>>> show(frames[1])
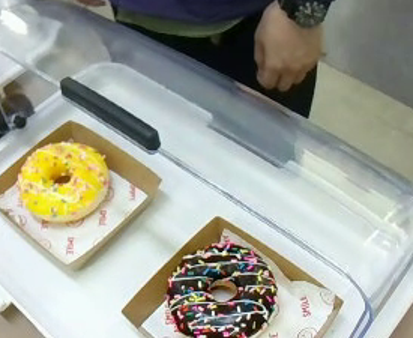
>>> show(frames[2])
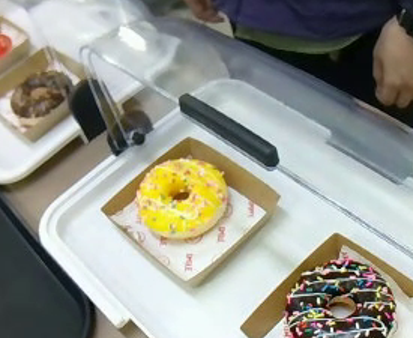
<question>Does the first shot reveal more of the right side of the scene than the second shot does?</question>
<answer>yes</answer>
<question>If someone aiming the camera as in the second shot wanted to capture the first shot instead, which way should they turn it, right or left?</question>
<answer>right</answer>
